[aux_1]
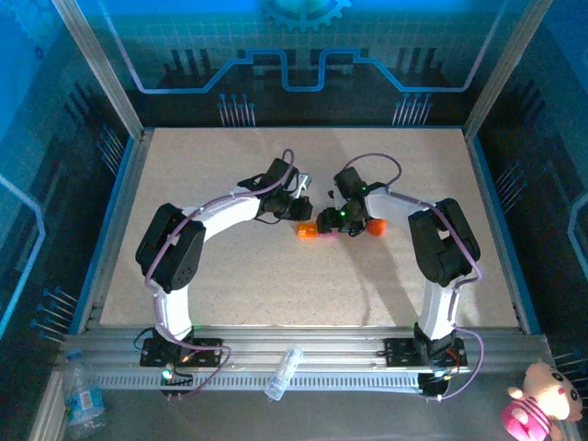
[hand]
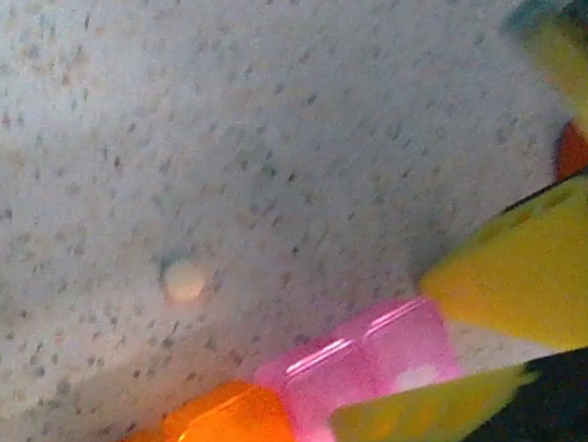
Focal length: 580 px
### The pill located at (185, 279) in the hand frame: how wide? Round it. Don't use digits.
one centimetre

